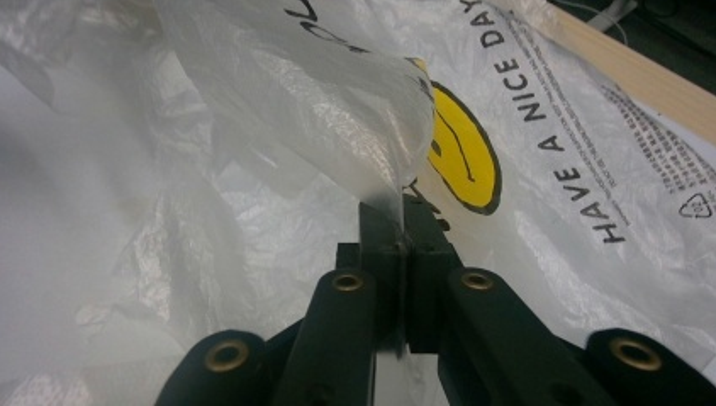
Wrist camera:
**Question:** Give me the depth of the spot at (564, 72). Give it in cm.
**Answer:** 25.5 centimeters.

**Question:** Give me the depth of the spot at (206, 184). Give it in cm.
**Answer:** 25.1 centimeters.

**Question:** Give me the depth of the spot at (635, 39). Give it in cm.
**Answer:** 132.3 centimeters.

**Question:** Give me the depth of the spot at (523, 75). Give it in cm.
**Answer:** 25.6 centimeters.

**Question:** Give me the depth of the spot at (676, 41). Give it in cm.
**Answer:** 132.2 centimeters.

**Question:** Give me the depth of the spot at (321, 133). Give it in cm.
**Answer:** 14.7 centimeters.

